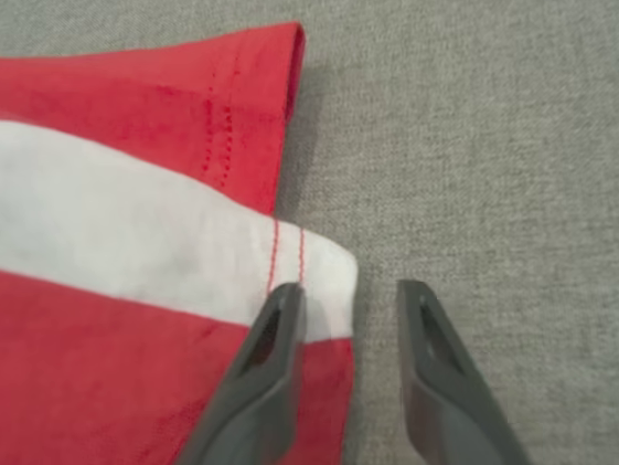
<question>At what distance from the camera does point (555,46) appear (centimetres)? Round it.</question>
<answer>roughly 12 centimetres</answer>
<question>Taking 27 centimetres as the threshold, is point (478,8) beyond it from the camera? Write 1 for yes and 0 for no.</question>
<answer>0</answer>
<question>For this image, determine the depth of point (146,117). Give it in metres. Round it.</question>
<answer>roughly 0.12 metres</answer>
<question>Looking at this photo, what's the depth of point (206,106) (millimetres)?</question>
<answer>roughly 120 millimetres</answer>
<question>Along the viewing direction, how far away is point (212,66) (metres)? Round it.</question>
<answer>roughly 0.12 metres</answer>
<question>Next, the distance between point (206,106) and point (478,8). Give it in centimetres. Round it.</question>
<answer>roughly 7 centimetres</answer>
